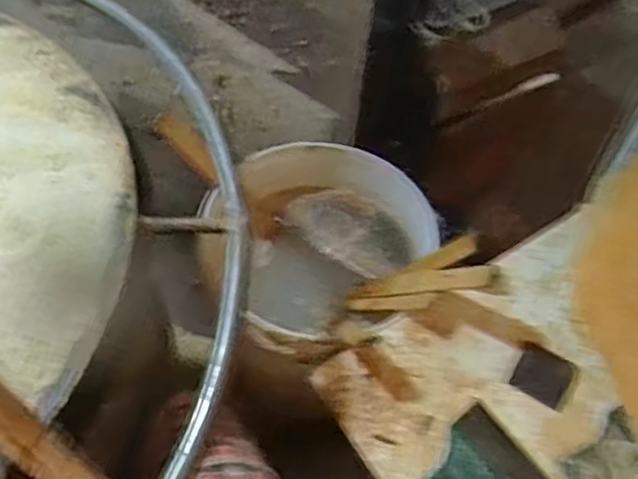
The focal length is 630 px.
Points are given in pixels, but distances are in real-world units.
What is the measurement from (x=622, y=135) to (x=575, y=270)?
1.527 ft

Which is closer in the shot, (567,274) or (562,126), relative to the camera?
(567,274)

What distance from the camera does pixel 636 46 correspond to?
4.848ft

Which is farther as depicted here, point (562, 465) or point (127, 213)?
point (562, 465)

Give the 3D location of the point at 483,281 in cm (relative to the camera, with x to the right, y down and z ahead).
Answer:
(16.9, 4.3, 64.3)

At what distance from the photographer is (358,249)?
851 millimetres

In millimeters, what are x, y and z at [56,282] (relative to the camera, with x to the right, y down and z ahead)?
(-199, 33, 499)

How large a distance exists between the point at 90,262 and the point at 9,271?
5.9cm

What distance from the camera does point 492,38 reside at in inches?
53.30

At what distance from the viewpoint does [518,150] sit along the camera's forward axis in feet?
5.000

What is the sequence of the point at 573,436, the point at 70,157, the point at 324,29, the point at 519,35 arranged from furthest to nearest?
the point at 519,35 → the point at 324,29 → the point at 573,436 → the point at 70,157

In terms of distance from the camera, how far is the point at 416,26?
36.16 inches

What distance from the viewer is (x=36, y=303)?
1.605 ft

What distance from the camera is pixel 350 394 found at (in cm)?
64.7

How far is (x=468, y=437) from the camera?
624mm

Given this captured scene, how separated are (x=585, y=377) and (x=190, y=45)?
2.275 feet

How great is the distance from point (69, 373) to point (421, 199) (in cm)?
49.8

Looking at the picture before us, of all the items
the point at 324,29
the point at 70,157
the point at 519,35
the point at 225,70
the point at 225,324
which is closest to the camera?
the point at 225,324

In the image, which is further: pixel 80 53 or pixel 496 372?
pixel 80 53

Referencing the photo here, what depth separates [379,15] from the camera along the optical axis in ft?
3.099

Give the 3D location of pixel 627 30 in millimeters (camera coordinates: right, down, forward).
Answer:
(751, -508, 1498)

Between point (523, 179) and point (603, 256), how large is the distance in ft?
2.686

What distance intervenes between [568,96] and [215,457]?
1.251m
